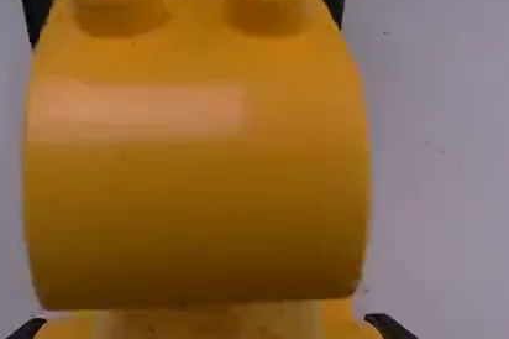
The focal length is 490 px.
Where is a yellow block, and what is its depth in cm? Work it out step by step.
Pixel: (198, 149)
Endpoints: (28, 116), (364, 106)
Size in pixels = √((364 - 28)² + (116 - 106)²) = 336 px
Actual size ≈ 3.4 cm
Depth = focal length · actual size / size in pixels = 490 · 3.4 / 336 = 5.0 cm
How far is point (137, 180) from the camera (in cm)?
4.7
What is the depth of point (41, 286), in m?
0.050
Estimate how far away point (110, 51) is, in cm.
5.2
